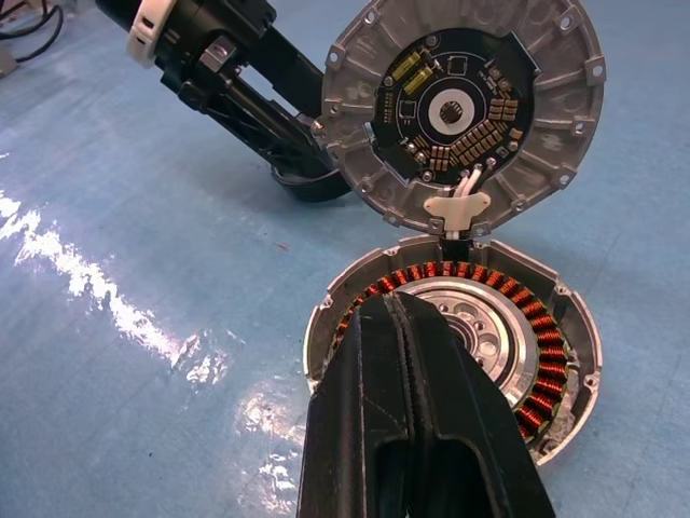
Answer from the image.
Question: Can you tell me which is farther away, the point at (201, 261) or the point at (67, 375)?
(A) the point at (67, 375)
(B) the point at (201, 261)
Answer: B

Question: What's the depth of the point at (640, 104) in this frame?
(A) 11.1 centimeters
(B) 23.7 centimeters
Answer: B

Question: In this image, which is closer: the point at (576, 87) or the point at (24, 45)?
(A) the point at (24, 45)
(B) the point at (576, 87)
Answer: B

Question: I'd like the distance from the camera to the point at (624, 188).
(A) 10.6 centimeters
(B) 19.8 centimeters
(C) 5.7 centimeters
Answer: B

Question: how far away is the point at (644, 138) from the camera in this shot
(A) 10.5 centimeters
(B) 21.8 centimeters
(C) 5.1 centimeters
Answer: B

Question: How long would a straight line from the point at (640, 104) to the point at (624, 188) be?
(A) 3.5 centimeters
(B) 7.5 centimeters
Answer: B

